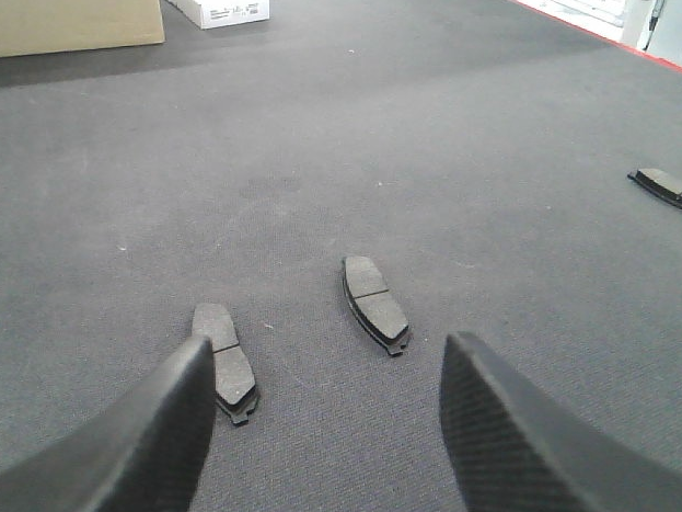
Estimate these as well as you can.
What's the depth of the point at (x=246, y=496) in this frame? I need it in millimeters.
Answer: It's about 337 mm away.
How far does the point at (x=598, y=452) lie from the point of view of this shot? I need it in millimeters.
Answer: Roughly 81 mm from the viewpoint.
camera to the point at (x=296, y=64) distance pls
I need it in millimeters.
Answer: Close to 872 mm.
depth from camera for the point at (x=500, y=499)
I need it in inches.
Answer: The camera is 3.6 in from the point at (x=500, y=499).
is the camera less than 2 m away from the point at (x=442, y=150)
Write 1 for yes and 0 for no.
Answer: 1
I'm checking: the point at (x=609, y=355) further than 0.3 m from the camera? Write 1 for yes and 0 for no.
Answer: 1
